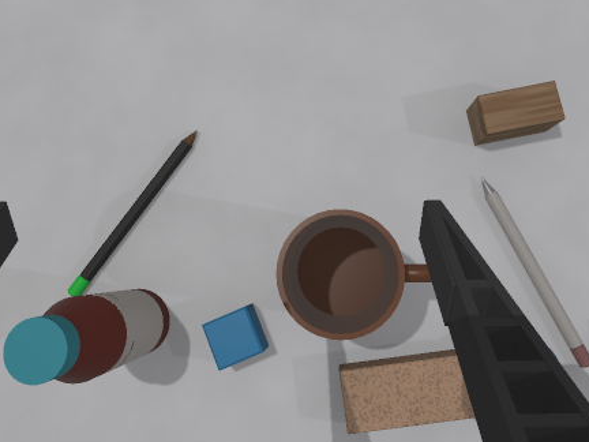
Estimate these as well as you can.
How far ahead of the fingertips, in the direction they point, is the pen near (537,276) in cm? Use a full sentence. To be level with the pen near (537,276), the gripper must still advance 18.5 cm.
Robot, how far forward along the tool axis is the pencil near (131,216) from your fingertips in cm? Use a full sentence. The gripper's remaining advance to be level with the pencil near (131,216) is 23.0 cm.
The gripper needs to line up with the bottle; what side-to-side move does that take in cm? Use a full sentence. The sideways correction needed to align the end effector with the bottle is 8.9 cm to the left.
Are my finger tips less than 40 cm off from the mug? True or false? True
